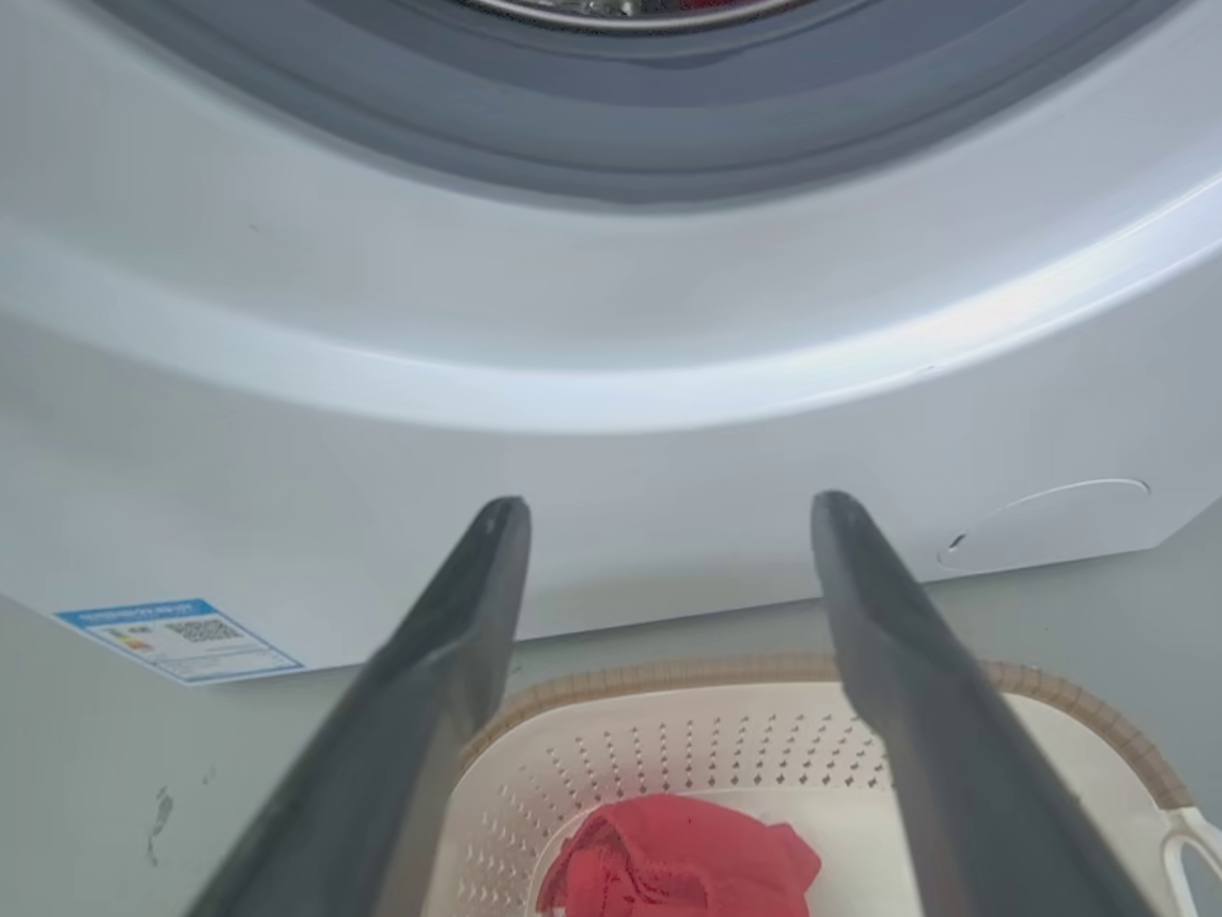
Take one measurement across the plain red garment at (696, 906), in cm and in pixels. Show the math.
Physical size ≈ 13.3 cm
Edges: (538, 906), (805, 906)
Size in the image = 805 - 538 = 267 px
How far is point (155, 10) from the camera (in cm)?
15.2
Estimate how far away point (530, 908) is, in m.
0.36
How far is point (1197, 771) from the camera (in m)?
0.42
